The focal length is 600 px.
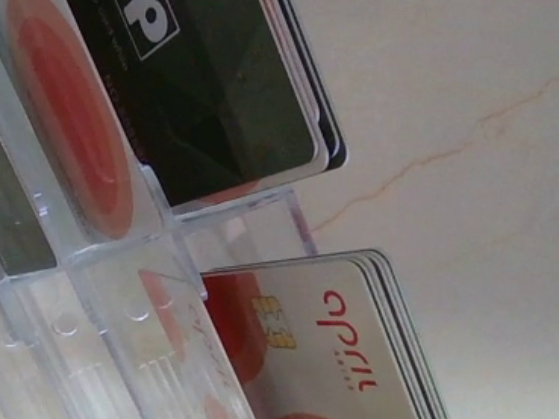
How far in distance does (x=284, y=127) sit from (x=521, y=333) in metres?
0.169

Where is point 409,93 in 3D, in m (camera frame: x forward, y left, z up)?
(0.210, -0.044, 0.040)

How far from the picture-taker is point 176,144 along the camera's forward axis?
4.52 inches

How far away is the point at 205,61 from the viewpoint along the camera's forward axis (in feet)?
0.329

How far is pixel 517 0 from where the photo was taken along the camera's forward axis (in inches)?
8.42

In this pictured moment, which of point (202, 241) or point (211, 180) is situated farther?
point (202, 241)

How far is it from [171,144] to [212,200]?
1.4 centimetres

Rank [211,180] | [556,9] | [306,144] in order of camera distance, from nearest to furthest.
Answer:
[306,144]
[211,180]
[556,9]

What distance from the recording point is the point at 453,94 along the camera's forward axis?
0.213 m

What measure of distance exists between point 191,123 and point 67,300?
4.36 inches

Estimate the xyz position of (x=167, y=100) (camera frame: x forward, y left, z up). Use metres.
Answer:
(0.111, 0.021, 0.020)

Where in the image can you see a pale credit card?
[350, 351]

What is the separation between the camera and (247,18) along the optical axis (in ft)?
0.296

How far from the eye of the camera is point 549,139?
0.722 feet

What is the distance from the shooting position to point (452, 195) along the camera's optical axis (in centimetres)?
21.6

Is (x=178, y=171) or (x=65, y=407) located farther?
(x=65, y=407)

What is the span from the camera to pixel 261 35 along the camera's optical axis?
3.52 inches

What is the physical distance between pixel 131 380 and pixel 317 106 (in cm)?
14.3
